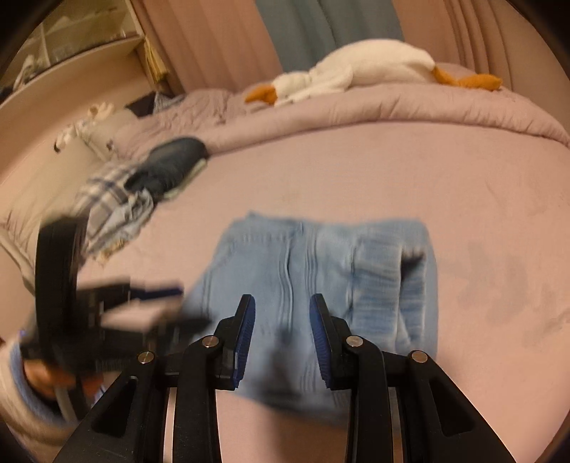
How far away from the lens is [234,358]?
0.070 m

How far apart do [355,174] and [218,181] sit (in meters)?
0.306

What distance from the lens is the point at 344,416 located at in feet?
0.335

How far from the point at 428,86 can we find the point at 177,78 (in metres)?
1.583

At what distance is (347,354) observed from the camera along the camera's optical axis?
0.235ft

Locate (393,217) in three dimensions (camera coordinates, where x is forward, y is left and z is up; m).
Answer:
(0.224, -0.122, 0.028)

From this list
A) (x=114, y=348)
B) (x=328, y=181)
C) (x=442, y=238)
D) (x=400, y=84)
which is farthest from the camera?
(x=400, y=84)

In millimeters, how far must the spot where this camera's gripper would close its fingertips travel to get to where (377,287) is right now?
59

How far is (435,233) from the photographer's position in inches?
7.28

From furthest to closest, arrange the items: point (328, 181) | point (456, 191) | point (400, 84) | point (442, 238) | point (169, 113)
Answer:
point (169, 113) > point (400, 84) > point (328, 181) > point (456, 191) > point (442, 238)

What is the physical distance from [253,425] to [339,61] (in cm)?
81.9

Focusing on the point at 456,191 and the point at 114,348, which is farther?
the point at 456,191

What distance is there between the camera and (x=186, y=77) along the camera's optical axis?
3.598 ft

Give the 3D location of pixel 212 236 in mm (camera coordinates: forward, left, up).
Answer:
(318, 110, 8)

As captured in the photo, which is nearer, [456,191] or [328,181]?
[456,191]

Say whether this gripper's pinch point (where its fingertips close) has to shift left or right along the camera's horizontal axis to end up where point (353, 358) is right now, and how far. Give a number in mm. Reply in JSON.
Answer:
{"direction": "right", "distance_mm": 24}

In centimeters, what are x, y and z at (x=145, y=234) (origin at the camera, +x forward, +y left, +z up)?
(42.2, 31.6, 1.8)

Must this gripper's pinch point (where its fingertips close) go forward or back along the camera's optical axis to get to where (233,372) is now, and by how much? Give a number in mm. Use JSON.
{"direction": "back", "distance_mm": 64}

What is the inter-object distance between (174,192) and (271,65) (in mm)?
1087

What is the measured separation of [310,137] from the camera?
0.473 metres

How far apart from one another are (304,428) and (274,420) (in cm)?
2.3

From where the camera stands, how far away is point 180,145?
1.755ft

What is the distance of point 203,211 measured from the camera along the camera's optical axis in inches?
15.25

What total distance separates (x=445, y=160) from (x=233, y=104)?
3.480ft

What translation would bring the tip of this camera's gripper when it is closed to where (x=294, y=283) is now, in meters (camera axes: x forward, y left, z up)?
(0.055, -0.007, 0.001)

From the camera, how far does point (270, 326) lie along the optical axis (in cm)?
16.9

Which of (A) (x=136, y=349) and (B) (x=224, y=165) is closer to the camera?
(A) (x=136, y=349)
